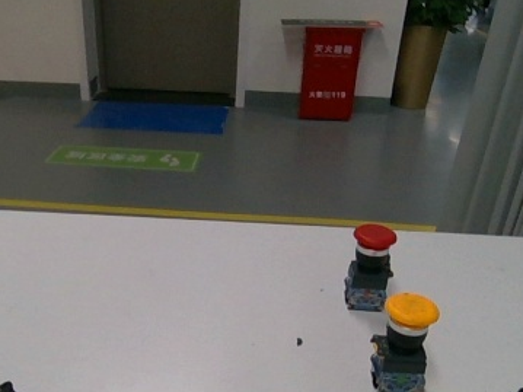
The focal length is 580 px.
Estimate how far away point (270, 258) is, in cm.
61.1
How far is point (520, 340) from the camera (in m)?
0.500
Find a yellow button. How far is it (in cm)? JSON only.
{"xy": [413, 311], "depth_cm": 40.1}
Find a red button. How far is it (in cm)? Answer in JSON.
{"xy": [373, 236], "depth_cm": 50.2}
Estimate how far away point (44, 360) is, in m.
0.469
